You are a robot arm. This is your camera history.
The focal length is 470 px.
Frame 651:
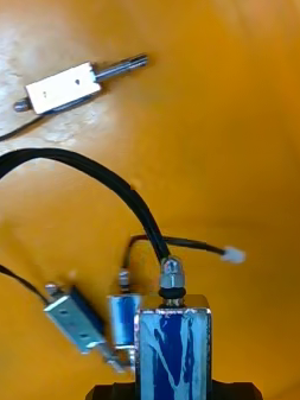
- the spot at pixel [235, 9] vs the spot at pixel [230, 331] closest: spot at pixel [235, 9]
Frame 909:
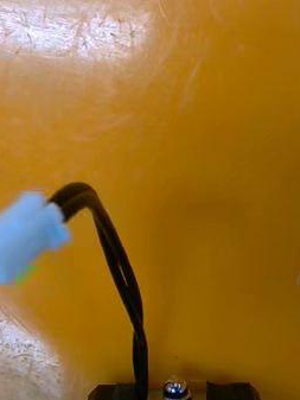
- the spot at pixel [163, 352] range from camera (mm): 102
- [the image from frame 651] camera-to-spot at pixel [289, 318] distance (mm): 236
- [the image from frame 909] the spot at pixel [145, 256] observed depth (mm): 97
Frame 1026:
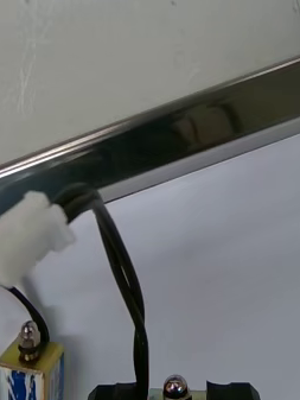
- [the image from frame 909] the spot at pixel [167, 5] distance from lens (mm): 84
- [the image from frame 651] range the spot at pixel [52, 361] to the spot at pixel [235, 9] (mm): 195
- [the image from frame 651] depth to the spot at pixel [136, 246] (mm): 230
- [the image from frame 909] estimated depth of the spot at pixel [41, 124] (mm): 92
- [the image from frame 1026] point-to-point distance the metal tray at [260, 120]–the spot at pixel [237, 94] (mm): 8
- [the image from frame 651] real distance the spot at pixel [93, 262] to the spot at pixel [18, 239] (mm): 38
